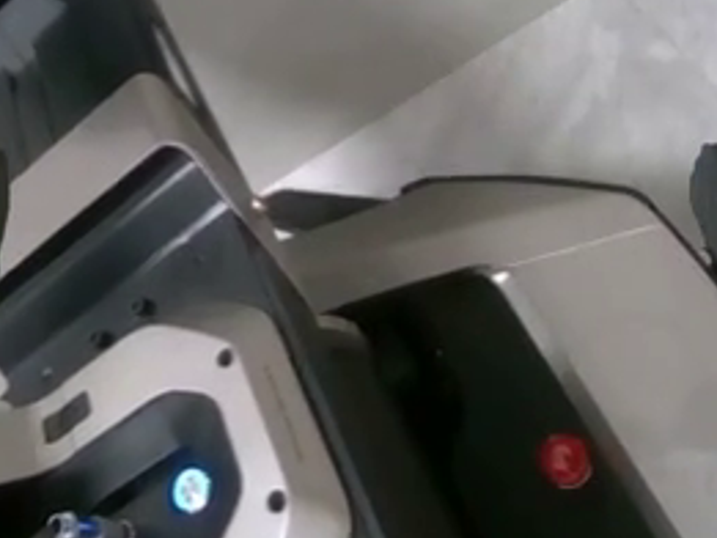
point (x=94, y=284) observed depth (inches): 19.5
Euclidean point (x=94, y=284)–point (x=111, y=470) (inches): 4.1
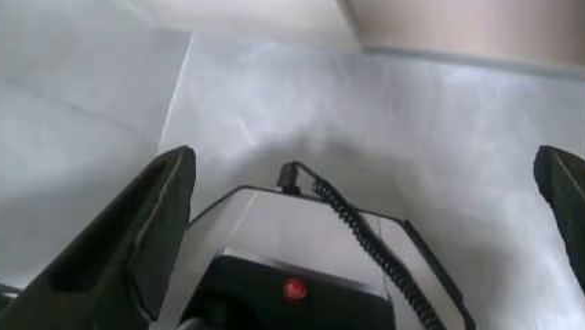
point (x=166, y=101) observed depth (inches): 39.8
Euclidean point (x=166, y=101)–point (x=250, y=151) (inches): 8.9
